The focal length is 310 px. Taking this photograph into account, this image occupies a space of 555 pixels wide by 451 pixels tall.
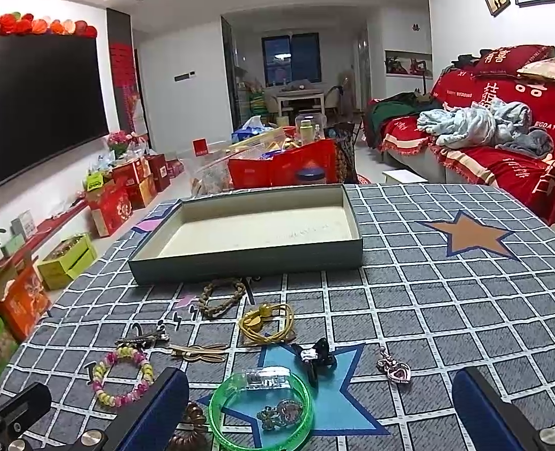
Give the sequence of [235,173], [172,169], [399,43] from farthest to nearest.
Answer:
1. [399,43]
2. [172,169]
3. [235,173]

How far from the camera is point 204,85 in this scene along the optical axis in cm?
453.4

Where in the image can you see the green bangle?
(263, 416)

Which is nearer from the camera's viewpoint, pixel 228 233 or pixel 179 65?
pixel 228 233

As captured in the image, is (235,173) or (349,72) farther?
(349,72)

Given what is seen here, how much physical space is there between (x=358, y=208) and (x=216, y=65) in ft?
15.80

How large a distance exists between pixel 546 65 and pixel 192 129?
4646 mm

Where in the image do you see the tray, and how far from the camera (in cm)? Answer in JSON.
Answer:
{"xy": [246, 260], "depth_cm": 34.6}

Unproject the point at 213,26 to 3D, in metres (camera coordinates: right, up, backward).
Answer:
(-1.090, 3.182, -4.169)

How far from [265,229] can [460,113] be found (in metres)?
1.51

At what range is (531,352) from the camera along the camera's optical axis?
18.4 cm

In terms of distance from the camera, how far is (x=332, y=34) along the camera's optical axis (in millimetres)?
5420

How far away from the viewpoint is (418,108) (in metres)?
2.62

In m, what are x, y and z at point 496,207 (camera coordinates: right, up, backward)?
(0.386, 0.050, -0.462)

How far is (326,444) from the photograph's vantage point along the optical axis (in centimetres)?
16.1

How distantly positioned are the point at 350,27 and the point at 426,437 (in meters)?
6.81

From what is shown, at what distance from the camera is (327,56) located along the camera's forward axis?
563.6cm

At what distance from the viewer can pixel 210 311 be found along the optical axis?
0.973 feet

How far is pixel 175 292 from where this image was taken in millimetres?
349
